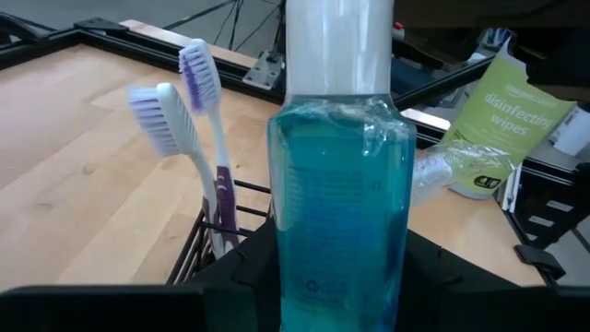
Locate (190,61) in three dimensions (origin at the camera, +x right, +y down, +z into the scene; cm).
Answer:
(-4.6, -4.6, 12.8)

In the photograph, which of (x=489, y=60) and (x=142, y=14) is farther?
(x=142, y=14)

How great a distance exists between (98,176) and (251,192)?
0.152 meters

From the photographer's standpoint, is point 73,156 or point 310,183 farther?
point 73,156

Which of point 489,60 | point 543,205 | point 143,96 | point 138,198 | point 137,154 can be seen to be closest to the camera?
point 143,96

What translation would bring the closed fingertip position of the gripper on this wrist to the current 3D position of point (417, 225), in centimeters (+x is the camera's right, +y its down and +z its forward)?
(13.6, 5.0, 25.5)

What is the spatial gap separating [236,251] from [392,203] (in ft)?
0.127

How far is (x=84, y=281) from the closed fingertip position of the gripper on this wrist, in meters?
0.207

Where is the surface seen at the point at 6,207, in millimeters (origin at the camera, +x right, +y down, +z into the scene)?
(-239, 32, 243)

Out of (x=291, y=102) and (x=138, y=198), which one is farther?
(x=138, y=198)

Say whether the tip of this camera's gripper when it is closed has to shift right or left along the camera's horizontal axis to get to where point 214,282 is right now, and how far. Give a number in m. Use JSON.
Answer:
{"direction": "left", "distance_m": 0.026}

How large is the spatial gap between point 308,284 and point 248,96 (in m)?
0.464

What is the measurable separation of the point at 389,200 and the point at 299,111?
0.028 m

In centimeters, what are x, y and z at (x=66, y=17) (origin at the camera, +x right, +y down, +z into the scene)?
(-200.6, -131.2, 256.5)

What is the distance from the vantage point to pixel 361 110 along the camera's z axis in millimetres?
65

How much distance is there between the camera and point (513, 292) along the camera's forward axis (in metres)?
0.041

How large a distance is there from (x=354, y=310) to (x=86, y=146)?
35.1 centimetres

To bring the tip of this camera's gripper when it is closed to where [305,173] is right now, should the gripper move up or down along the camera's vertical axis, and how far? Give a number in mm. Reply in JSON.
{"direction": "up", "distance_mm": 18}

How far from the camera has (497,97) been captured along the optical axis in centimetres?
37.7

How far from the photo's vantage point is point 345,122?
0.206 feet

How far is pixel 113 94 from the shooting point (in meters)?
0.406

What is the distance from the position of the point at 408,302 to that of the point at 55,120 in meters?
0.411

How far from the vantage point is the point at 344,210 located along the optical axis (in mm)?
66

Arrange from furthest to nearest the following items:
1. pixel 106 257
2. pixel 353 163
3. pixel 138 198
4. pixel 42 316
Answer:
pixel 138 198, pixel 106 257, pixel 353 163, pixel 42 316

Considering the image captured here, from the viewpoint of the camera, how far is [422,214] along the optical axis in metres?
0.385

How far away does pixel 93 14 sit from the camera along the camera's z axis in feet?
9.132

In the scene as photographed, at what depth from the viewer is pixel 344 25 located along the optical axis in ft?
0.214
